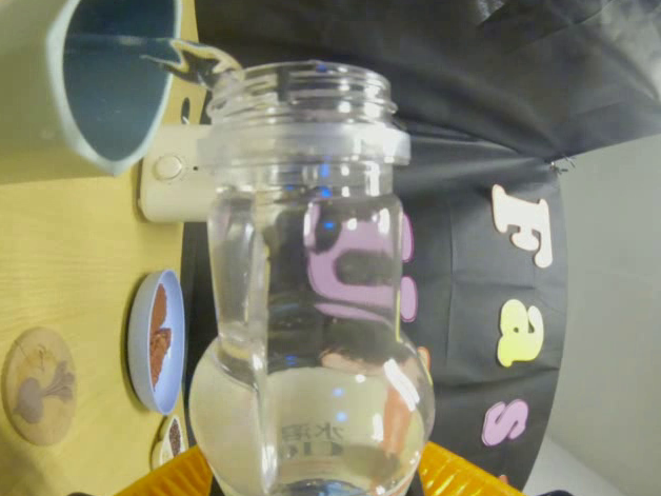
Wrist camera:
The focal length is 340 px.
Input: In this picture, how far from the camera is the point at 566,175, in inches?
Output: Around 59.1 inches
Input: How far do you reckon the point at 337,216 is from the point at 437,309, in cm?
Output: Around 101.5 centimetres
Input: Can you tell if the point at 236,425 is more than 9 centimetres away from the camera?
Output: No
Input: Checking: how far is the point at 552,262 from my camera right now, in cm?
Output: Around 128.7 centimetres
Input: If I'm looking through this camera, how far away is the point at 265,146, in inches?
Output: Around 2.5 inches
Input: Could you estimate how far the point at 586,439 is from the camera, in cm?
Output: Around 106.9 centimetres
